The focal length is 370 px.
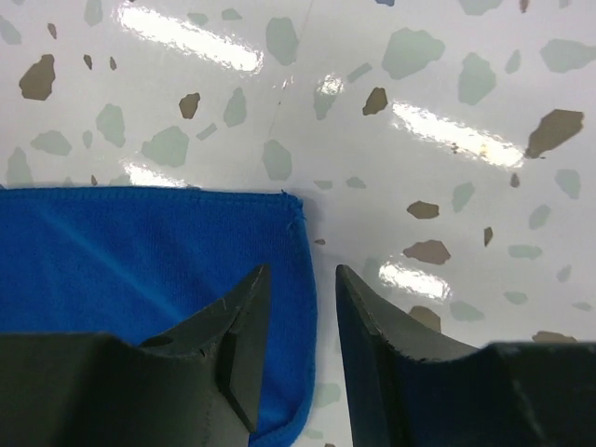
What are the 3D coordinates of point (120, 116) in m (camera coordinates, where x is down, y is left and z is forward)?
(-0.052, 0.086, 0.169)

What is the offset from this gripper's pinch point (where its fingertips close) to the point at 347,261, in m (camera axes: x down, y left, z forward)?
(-0.002, -0.022, 0.028)

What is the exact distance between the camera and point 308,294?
0.183 metres

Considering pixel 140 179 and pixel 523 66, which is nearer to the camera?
pixel 523 66

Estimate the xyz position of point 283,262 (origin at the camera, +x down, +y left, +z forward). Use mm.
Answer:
(16, 11, 179)

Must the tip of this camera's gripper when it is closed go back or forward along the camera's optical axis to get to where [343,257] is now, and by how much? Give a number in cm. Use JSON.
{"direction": "forward", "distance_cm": 2.8}

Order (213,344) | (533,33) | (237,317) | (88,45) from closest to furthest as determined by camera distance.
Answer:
(213,344)
(237,317)
(533,33)
(88,45)

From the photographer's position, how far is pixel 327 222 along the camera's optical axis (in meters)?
0.173

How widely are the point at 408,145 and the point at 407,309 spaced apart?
80mm

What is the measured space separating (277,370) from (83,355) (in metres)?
0.177

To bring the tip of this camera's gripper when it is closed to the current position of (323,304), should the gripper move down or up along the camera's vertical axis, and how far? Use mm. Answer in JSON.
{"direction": "down", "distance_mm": 20}

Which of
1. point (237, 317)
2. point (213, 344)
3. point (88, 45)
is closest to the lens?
point (213, 344)

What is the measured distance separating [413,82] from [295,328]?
12.8cm

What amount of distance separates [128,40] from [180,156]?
2.11 inches

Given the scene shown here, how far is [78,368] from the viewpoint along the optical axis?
0.032m

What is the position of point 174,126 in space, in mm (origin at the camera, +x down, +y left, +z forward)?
(-47, 60, 168)

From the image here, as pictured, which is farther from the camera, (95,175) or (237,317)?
(95,175)

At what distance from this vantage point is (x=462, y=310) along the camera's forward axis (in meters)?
0.178

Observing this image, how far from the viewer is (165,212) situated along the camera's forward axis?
17.9 cm

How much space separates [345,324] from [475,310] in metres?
0.089

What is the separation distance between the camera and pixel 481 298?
175 mm

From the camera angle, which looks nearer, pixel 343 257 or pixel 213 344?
pixel 213 344

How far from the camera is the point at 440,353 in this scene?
0.220 feet

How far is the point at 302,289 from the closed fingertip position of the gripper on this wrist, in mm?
35

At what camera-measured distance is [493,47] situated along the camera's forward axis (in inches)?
5.61

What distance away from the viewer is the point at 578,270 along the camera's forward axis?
165mm

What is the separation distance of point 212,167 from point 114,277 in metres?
0.081
